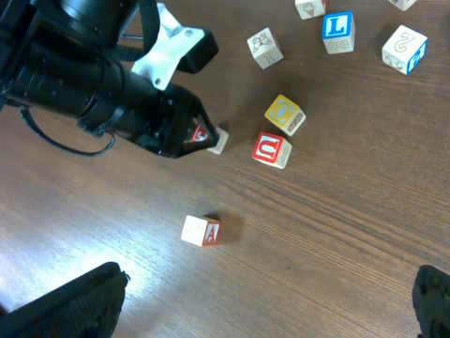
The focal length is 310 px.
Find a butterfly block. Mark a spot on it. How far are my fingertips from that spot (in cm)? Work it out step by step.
Where the fingertips would meet: at (266, 280), depth ≈ 9.5 cm
Butterfly block: at (404, 48), depth ≈ 29.9 cm
Ahead = object depth - fingertip depth = 29.9 - 9.5 = 20.4 cm
Right of the fingertips ≈ 13.6 cm
Down from the fingertips ≈ -15.3 cm
Total distance = √(ahead² + right² + down²) = √(20.4² + 13.6² + (-15.3)²) = 28.9 cm
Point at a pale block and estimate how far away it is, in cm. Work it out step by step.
Location: (264, 48)
Opposite edges: (256, 34), (272, 63)
Size in the image = √((272 - 256)² + (63 - 34)²) = 33 px
Actual size ≈ 3.9 cm
Depth = focal length · actual size / size in the image = 310 · 3.9 / 33 = 36.6 cm
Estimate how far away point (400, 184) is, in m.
0.303
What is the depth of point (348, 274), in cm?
30.6
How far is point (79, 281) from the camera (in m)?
0.077
